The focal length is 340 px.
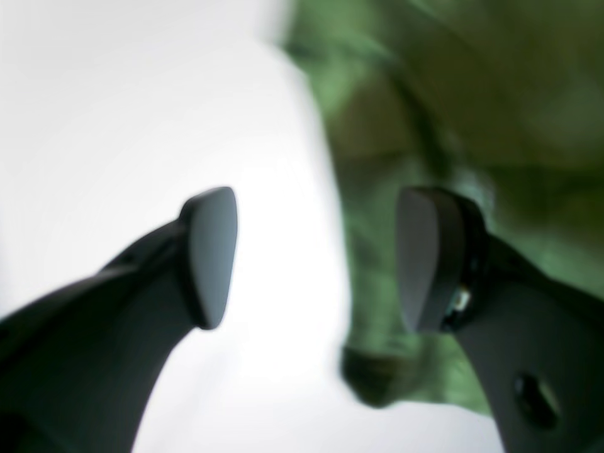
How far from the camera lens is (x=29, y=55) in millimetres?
239

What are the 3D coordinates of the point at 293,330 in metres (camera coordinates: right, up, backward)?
(-0.005, -0.064, -0.209)

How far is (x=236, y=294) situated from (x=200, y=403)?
0.127m

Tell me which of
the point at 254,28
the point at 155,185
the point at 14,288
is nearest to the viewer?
the point at 254,28

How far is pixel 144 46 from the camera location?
0.628 feet

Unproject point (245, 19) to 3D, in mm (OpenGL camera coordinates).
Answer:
(-26, 96, -161)

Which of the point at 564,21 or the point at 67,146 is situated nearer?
the point at 564,21

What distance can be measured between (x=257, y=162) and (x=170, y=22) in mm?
83

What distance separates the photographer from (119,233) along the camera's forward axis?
0.259 m

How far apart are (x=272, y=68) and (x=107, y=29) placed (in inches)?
4.32

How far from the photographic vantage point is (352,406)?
0.672ft

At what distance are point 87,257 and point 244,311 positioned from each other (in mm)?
156

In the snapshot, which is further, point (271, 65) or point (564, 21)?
point (271, 65)

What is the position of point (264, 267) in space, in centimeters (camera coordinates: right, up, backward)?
(-2.2, -2.4, -20.4)

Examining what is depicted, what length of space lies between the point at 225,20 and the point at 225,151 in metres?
0.062

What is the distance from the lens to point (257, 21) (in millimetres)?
159

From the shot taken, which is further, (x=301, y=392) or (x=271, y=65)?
(x=301, y=392)

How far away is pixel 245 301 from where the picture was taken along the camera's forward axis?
0.723ft

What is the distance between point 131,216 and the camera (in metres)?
0.246

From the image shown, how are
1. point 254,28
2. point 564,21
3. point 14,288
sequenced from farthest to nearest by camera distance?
point 14,288
point 254,28
point 564,21

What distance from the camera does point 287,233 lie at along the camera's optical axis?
0.188 metres

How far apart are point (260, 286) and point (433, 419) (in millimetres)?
118

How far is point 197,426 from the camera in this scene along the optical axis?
29.8 cm
